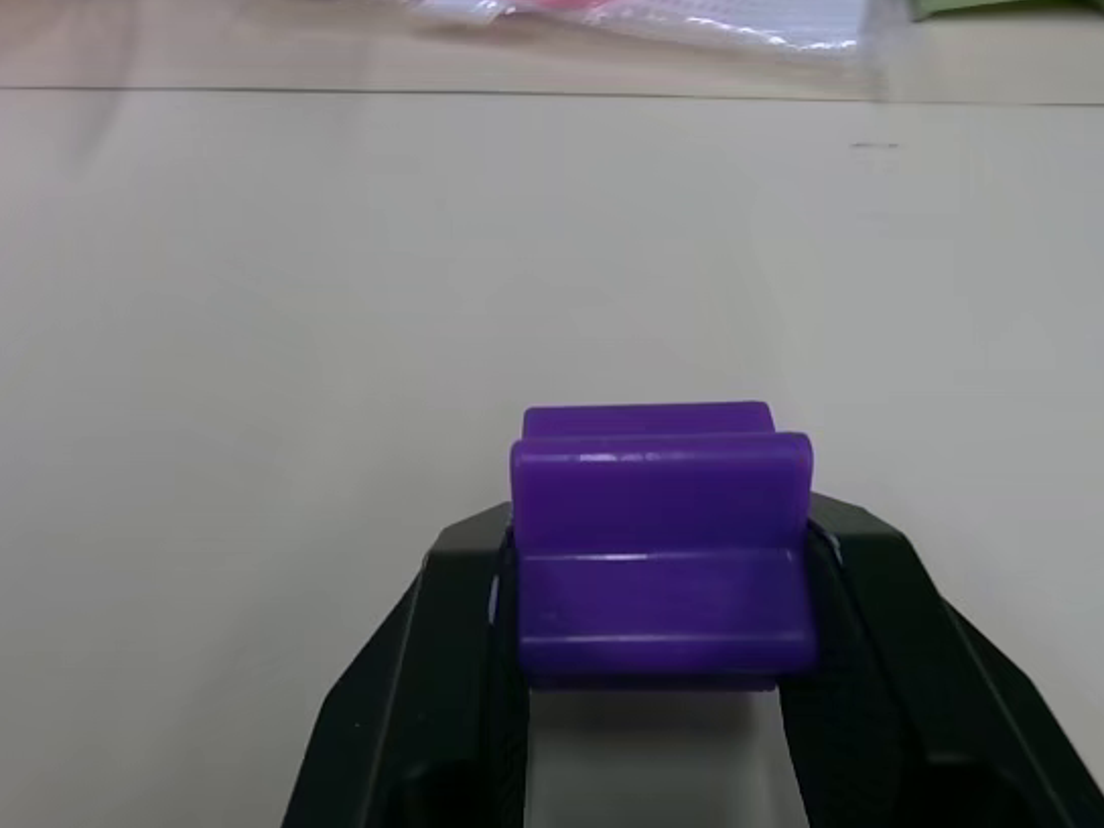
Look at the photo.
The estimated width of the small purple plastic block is 29 millimeters.
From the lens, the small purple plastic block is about 80 millimeters away.
